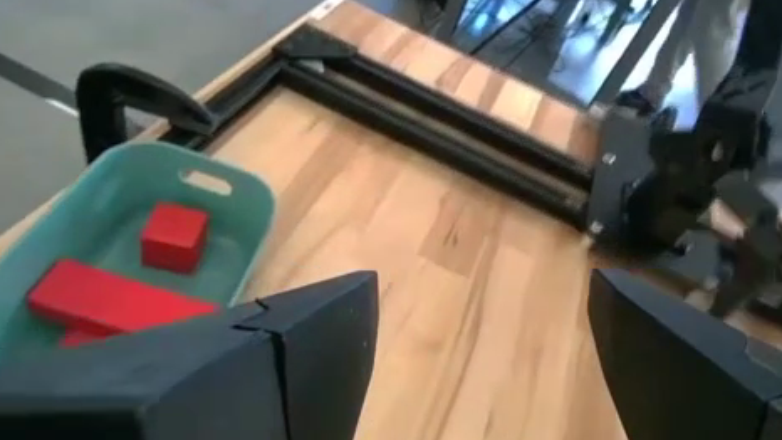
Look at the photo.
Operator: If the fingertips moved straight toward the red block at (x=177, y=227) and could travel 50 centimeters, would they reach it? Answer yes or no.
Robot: Yes.
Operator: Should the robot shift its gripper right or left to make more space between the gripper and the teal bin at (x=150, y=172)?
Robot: right
